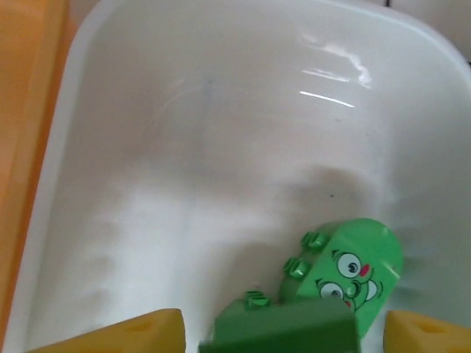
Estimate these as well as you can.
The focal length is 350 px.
Prompt: How far to the side of the end effector does the white tray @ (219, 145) lie?
Response: Left: 1.3 inches.

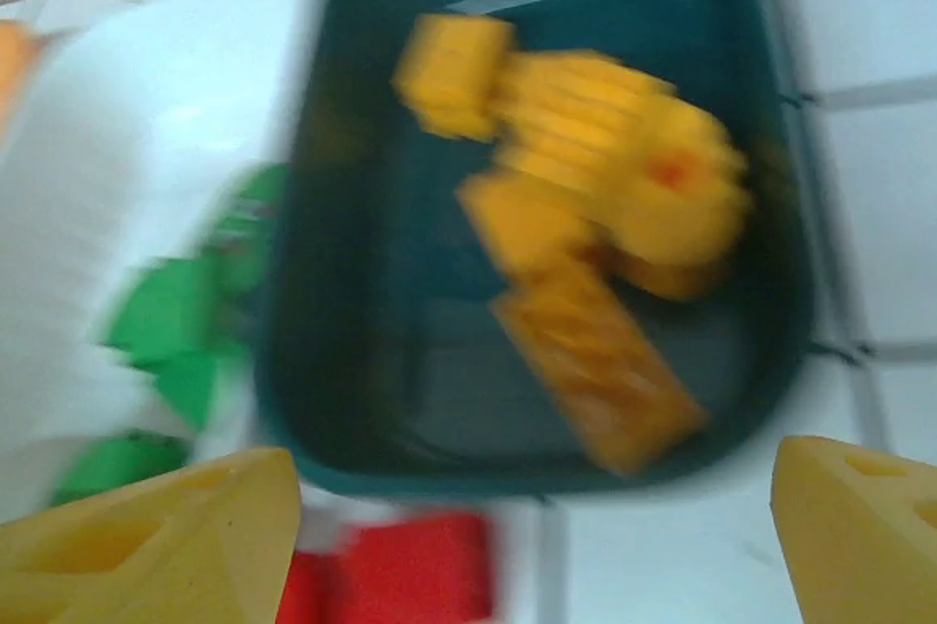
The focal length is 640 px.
Prompt: How far to the side of the end effector does the dark teal tray @ (389, 319) lie?
Response: Left: 2.1 inches.

